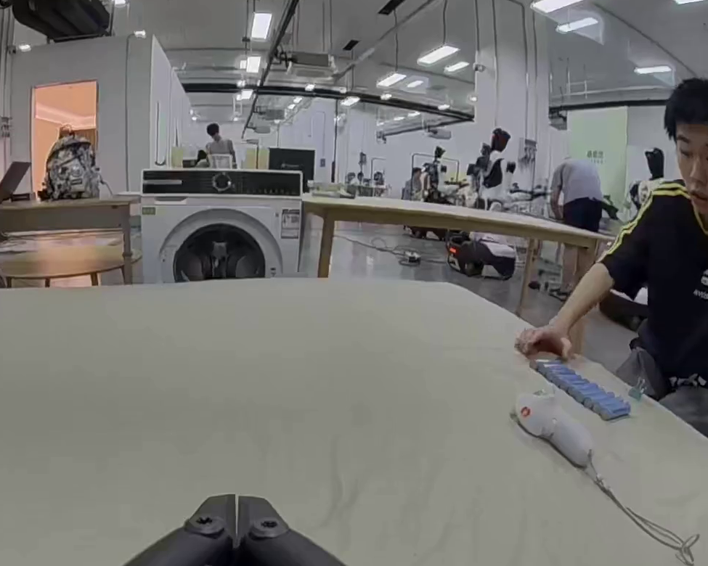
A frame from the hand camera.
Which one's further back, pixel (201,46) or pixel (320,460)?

pixel (201,46)

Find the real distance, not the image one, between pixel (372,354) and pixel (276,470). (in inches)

12.4 inches

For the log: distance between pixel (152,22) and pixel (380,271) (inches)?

270.4 inches

